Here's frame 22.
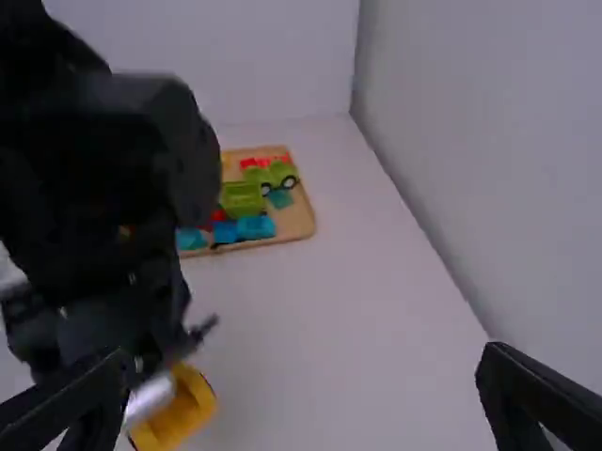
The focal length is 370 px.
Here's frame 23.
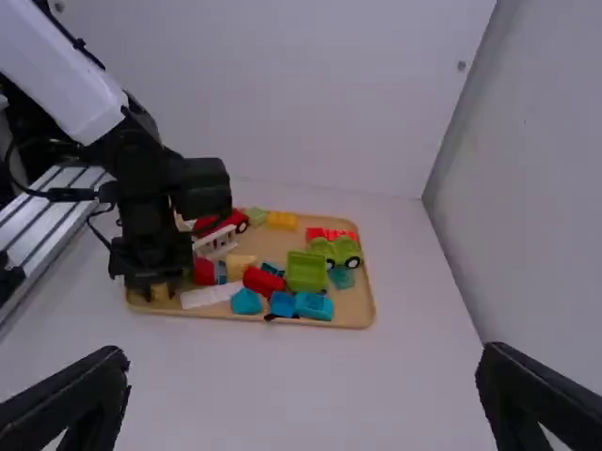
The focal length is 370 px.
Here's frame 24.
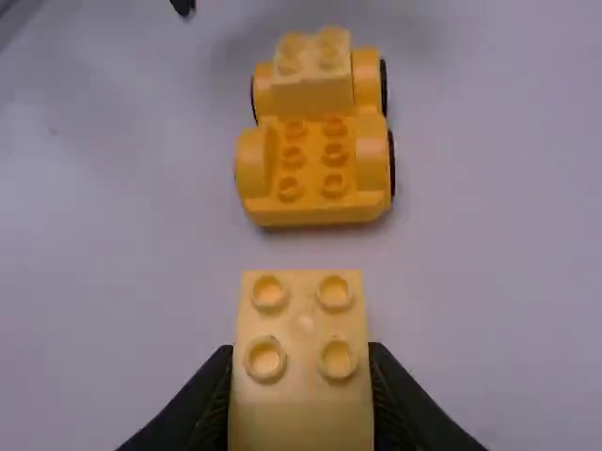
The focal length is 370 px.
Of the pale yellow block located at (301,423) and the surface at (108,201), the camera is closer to the pale yellow block located at (301,423).
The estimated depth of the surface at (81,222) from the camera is 17.4 cm.
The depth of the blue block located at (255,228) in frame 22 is 56.5 cm.
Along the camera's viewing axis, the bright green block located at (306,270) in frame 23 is 59.7 cm out.
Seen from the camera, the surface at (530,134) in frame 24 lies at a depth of 15.5 cm.
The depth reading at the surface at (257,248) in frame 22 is 56.7 cm.
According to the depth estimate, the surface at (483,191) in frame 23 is 65.8 cm from the camera.
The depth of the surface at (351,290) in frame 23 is 61.6 cm.
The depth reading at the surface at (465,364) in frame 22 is 44.0 cm.
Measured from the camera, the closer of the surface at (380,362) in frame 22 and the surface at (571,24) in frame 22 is the surface at (571,24) in frame 22.
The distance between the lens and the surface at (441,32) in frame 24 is 21.1 cm.
